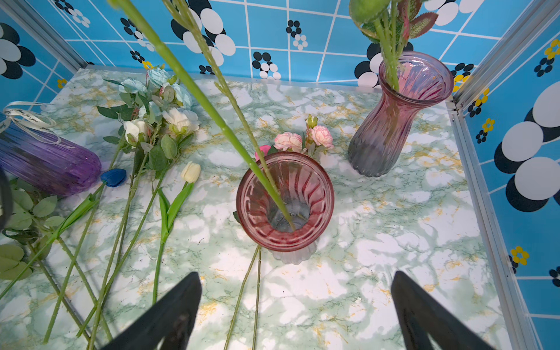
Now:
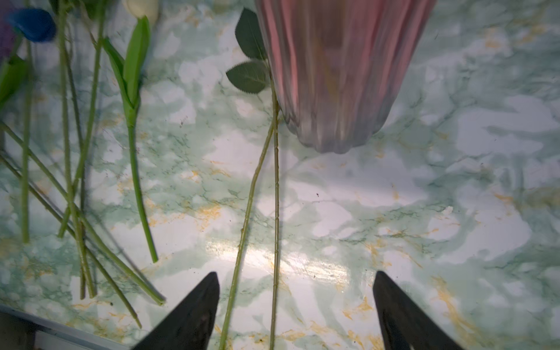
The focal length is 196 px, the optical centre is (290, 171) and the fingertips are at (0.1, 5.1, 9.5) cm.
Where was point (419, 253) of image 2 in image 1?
[346, 332]
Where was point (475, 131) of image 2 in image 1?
[365, 251]
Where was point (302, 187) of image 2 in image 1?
[273, 286]
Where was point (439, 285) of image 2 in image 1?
out of view
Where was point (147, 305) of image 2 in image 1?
out of view
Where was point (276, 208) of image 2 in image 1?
[256, 303]
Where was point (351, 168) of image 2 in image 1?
[303, 273]
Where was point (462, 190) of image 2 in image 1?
[364, 286]
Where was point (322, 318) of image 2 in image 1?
out of view
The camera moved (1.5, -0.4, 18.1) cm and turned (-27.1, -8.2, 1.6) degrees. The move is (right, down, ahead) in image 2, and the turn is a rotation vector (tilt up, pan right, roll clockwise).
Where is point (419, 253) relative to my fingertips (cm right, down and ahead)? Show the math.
Same point in image 1: (346, 332)
Lens distortion: small
With the camera's turn undone = (346, 332) rotated by (27.1, 8.2, -1.6) degrees = (365, 216)
Disparity in x = 365 - 419 = -54 px
Pixels from centre = 365 - 290 = 75 px
Depth = (focal length · move right - pixels from centre · move ahead) / disparity = (196 · 1.5 - 75 · 18.1) / (-54) = (294 - 1357.5) / (-54) = -1063.5 / (-54) = 19.7 cm
Right of the camera ≈ 12.9 cm
Down from the camera ≈ 7.8 cm
From the fingertips = (right, down, depth) - fingertips = (12.9, 7.8, 19.7) - (0.1, 5.1, 9.5) = (12.8, 2.7, 10.2) cm
Between the fingers? no
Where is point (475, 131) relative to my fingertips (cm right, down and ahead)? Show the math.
Same point in image 1: (365, 251)
Lens distortion: small
With the camera's turn undone = (365, 251) rotated by (27.1, 8.2, -1.6) degrees = (394, 154)
Disparity in x = 394 - 475 = -81 px
Pixels from centre = 394 - 290 = 104 px
Depth = (focal length · move right - pixels from centre · move ahead) / disparity = (196 · 1.5 - 104 · 18.1) / (-81) = (294 - 1882.4) / (-81) = -1588.4 / (-81) = 19.6 cm
Right of the camera ≈ 18.5 cm
Down from the camera ≈ -3.7 cm
From the fingertips = (right, down, depth) - fingertips = (18.5, -3.7, 19.6) - (0.1, 5.1, 9.5) = (18.4, -8.8, 10.1) cm
Between the fingers? no
